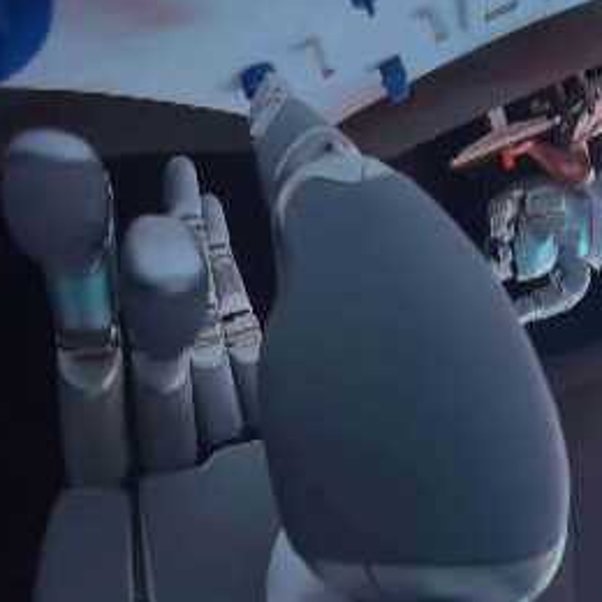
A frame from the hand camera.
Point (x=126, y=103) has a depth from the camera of 0.147m.
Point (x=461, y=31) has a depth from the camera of 0.177m.
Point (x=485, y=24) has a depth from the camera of 0.162m.
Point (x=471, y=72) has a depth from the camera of 0.274m.
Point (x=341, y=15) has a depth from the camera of 0.134m.
